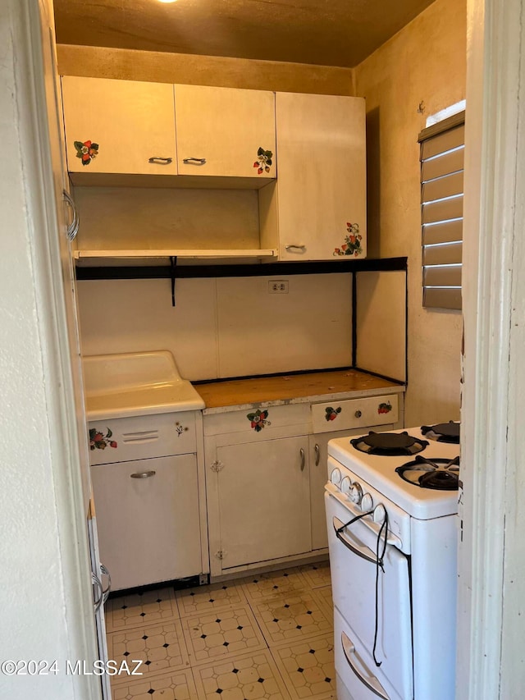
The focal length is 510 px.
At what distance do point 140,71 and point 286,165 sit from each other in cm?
82

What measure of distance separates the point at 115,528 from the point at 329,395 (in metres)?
1.10

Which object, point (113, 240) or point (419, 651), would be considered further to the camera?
point (113, 240)

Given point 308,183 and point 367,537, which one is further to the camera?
point 308,183

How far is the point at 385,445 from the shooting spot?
5.06 ft

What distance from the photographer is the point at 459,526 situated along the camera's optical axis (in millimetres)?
1049

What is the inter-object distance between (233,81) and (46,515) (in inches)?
95.6

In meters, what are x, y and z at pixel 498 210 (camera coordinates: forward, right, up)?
(0.87, 0.40, 0.24)

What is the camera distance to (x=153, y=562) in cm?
224

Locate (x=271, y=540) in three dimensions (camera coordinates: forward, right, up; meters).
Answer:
(2.40, 0.04, -0.89)

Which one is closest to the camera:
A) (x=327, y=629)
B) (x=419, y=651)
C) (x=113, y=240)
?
(x=419, y=651)

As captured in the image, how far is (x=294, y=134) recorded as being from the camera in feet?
7.77

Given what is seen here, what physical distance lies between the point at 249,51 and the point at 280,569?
8.22ft

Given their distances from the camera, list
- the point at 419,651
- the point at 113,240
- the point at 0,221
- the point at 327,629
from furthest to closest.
the point at 113,240, the point at 327,629, the point at 419,651, the point at 0,221

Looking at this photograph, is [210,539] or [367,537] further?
[210,539]

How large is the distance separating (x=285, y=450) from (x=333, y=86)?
75.4 inches

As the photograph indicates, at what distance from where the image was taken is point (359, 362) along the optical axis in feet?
9.61

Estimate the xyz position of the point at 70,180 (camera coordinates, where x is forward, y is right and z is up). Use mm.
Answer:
(2279, -849, 749)

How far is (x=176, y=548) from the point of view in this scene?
2.26 meters

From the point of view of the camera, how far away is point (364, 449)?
1.56 metres

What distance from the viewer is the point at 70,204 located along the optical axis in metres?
1.02

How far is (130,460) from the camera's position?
2168 mm

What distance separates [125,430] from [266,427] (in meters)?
0.62
